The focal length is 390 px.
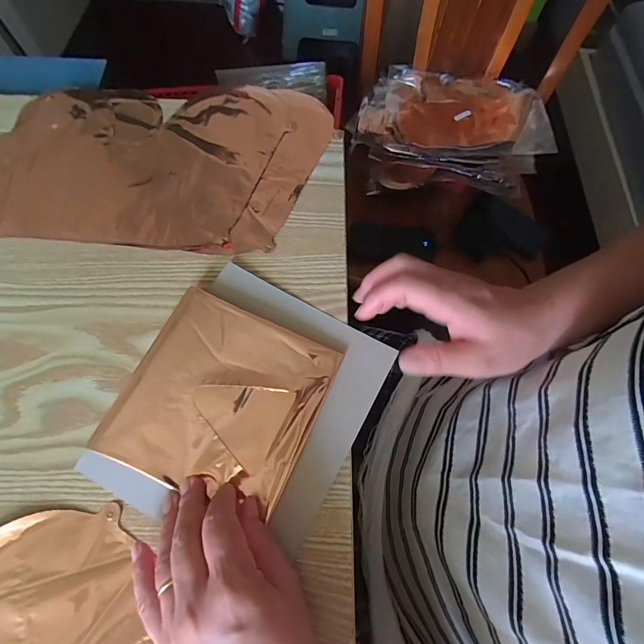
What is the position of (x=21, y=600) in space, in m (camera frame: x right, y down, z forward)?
(-0.192, 0.178, 0.248)

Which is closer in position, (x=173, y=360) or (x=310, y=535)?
(x=310, y=535)

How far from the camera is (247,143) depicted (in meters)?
0.402

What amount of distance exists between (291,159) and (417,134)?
42.4cm

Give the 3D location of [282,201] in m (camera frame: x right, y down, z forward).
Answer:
(-0.038, -0.117, 0.376)

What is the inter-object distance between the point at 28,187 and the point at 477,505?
1.614 feet

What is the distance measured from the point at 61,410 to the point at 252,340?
0.154 m

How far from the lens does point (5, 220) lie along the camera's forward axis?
36.5 centimetres

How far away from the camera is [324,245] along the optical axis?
355 millimetres

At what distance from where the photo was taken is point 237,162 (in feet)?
1.307

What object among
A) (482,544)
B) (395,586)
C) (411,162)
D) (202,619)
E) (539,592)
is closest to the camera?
(202,619)

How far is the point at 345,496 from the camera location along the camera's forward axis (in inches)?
10.80

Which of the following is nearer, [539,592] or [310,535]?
[539,592]

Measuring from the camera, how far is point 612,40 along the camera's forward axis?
1.233m

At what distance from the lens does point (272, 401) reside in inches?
11.49

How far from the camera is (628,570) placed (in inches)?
6.93

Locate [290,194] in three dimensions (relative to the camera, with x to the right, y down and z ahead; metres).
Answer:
(-0.031, -0.124, 0.378)

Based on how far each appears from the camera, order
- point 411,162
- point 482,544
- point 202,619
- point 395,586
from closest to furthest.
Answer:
point 202,619 < point 482,544 < point 395,586 < point 411,162

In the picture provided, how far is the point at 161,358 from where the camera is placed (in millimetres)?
294

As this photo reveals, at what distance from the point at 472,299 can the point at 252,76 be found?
2.374ft

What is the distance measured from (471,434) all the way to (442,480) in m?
0.045

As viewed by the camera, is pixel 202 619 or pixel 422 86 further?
pixel 422 86

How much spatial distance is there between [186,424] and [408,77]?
2.703 ft
